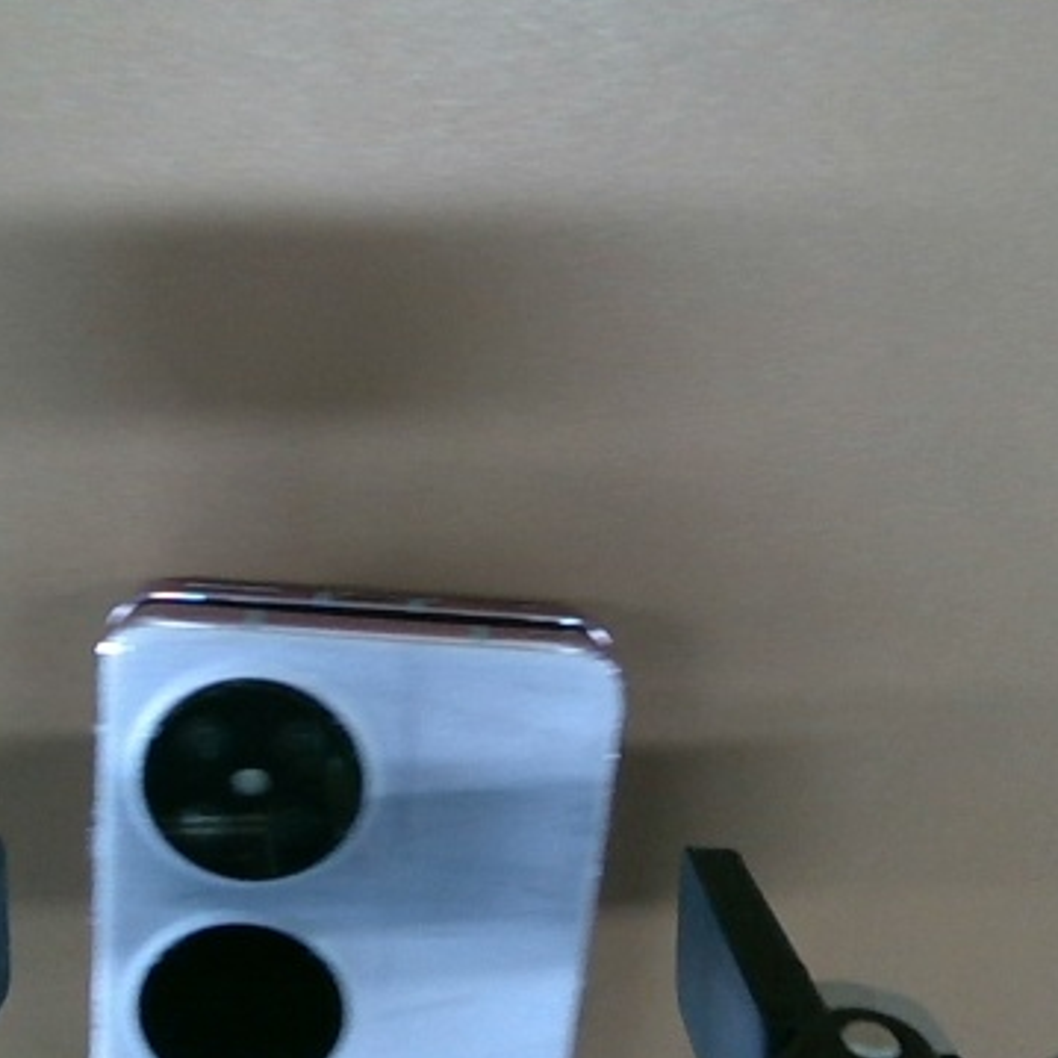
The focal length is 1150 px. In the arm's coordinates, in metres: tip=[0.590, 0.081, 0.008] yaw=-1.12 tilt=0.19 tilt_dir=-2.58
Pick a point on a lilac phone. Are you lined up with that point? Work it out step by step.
Lilac phone: at (352, 885)
Where the gripper would land: (347, 861)
Gap right in the image ≈ 0.000 m
Gap up in the image ≈ -0.004 m
Image right, in the arm's axes = (cos(yaw), sin(yaw)) = (cos(-1.12), sin(-1.12)) = (0.436, -0.900)
Image up, in the arm's axes = (-sin(yaw), cos(yaw)) = (0.900, 0.436)
Move = gap right × image right + gap up × image up = 0.000 × (0.436, -0.900) + (-0.004) × (0.900, 0.436) = (-0.004, -0.002) m
New position = tip + move = (0.590, 0.081) + (-0.004, -0.002) = (0.586, 0.079) m
Distance to move = √((-0.004)² + (-0.002)²) = 0.004 m
Lined up (within 0.02 m)? 0.004 < 0.02, so yes
